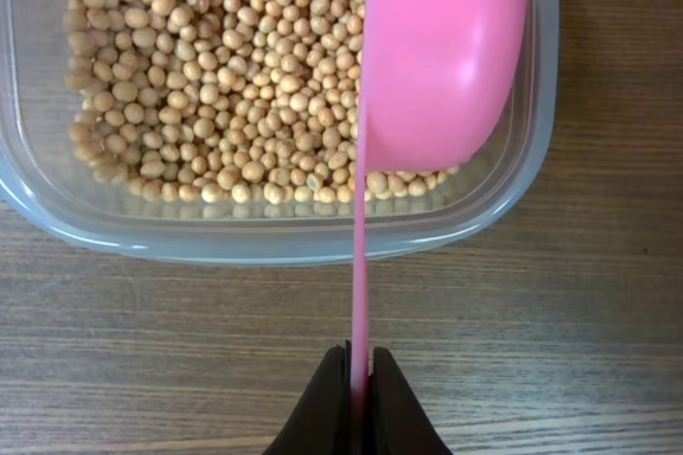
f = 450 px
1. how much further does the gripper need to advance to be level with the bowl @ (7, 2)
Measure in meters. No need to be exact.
0.06m
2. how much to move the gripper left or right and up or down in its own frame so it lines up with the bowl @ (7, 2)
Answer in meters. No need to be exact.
0.09m to the left, 0.07m up
